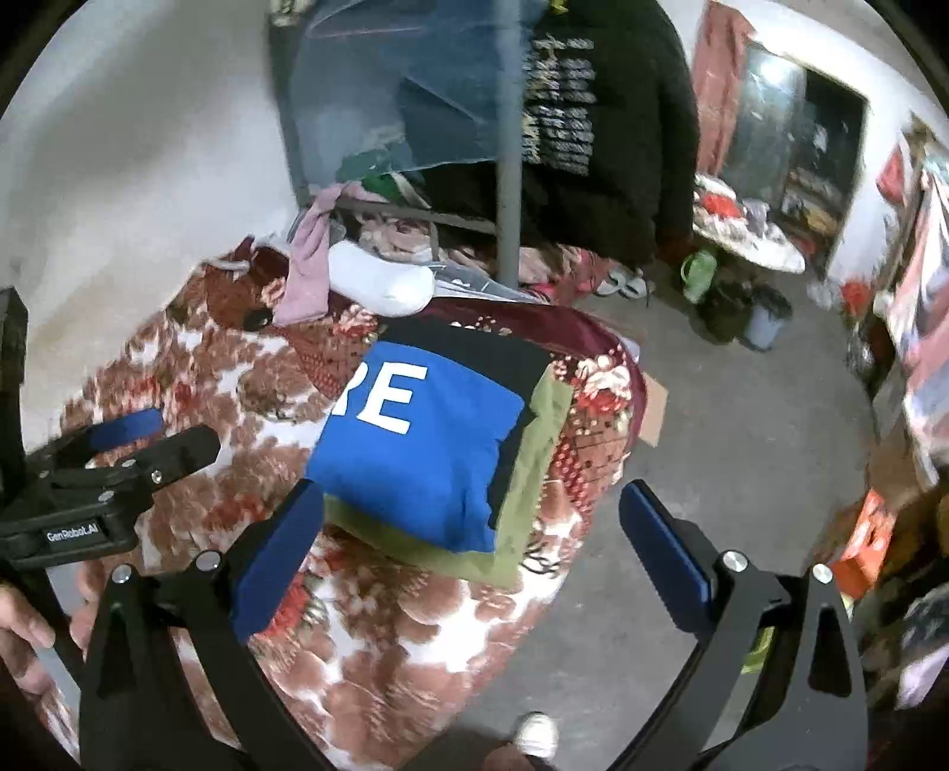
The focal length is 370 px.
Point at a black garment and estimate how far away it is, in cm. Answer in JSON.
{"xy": [611, 116], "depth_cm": 58.9}
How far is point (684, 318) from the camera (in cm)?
187.0
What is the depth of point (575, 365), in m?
0.622
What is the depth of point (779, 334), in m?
1.766
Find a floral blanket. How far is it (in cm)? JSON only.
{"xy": [360, 633], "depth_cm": 41.3}
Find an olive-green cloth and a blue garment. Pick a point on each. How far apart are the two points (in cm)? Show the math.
Olive-green cloth: at (551, 397), depth: about 56.7 cm
Blue garment: at (407, 448), depth: about 46.0 cm
Difference in the image plane: about 21.7 cm
Depth difference = 56.7 - 46.0 = 10.7 cm
Total distance = sqrt(difference in the image plane^2 + depth difference^2) = sqrt(21.7^2 + 10.7^2) = 24.2 cm
